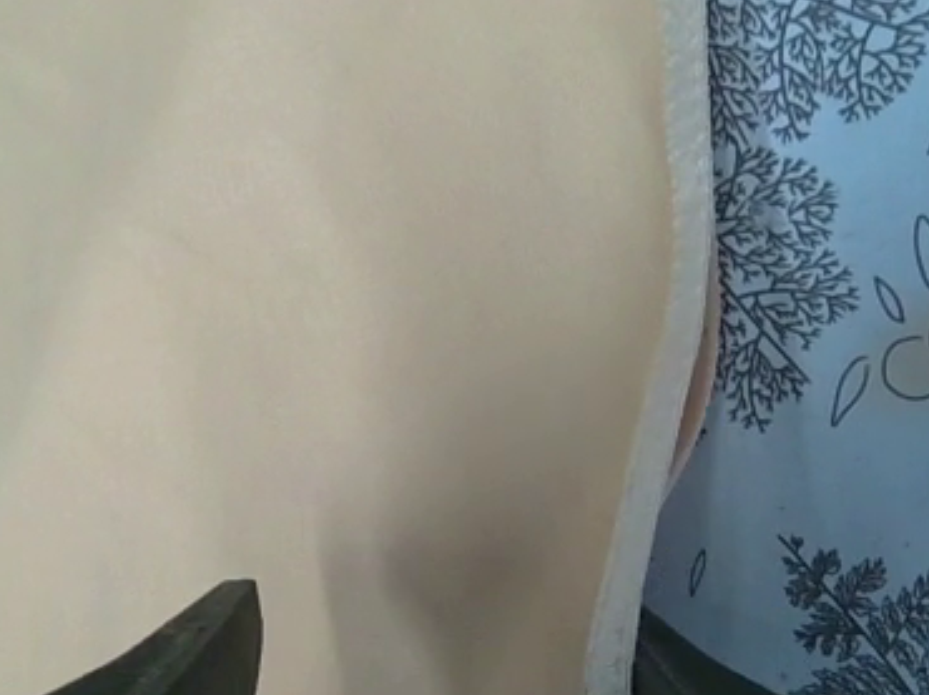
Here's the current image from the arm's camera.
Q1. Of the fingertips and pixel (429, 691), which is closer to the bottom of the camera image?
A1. pixel (429, 691)

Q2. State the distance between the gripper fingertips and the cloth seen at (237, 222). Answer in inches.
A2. 3.1 in

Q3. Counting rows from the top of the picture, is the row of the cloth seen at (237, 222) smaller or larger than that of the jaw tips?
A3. smaller

